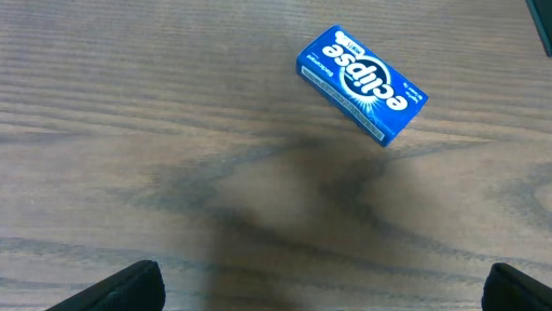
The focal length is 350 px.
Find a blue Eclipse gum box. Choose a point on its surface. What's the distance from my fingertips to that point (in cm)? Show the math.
Where the fingertips would meet: at (317, 281), depth: about 9.5 cm
Blue Eclipse gum box: at (378, 98), depth: about 20.6 cm
Forward = object depth - fingertip depth = 20.6 - 9.5 = 11.1 cm
Right of the fingertips: about 3.5 cm
Down from the fingertips: about -6.8 cm
Straight-line distance = sqrt(forward^2 + right^2 + down^2) = sqrt(11.1^2 + 3.5^2 + (-6.8)^2) = 13.5 cm
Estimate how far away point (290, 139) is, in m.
0.22
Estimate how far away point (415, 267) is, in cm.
19.6
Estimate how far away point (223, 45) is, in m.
0.24
